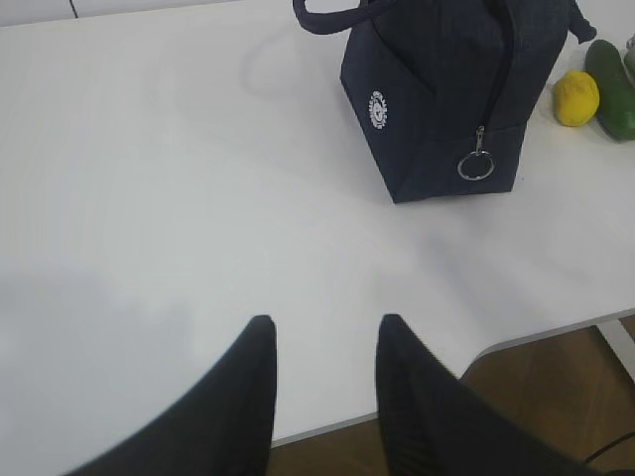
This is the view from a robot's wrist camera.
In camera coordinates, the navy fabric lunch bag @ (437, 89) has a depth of 34.6 centimetres.
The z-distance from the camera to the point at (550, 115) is 49.8 centimetres.
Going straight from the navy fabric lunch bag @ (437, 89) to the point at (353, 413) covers 22.7 centimetres.
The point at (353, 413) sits 31.8 centimetres from the camera.
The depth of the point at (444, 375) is 8.9 centimetres.
